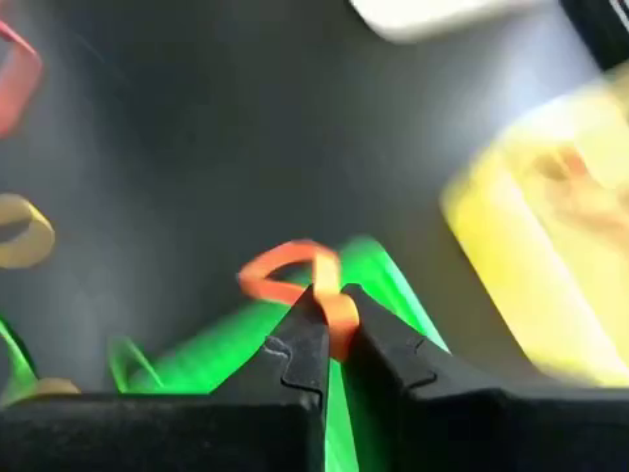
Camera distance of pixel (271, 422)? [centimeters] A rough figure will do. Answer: 3 cm
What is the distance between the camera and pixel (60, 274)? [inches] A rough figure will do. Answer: 8 in
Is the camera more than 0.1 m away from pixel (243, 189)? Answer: Yes
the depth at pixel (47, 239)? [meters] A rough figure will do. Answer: 0.20 m
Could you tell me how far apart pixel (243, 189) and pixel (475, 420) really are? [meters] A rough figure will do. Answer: 0.20 m
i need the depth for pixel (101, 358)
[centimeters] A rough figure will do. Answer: 19 cm
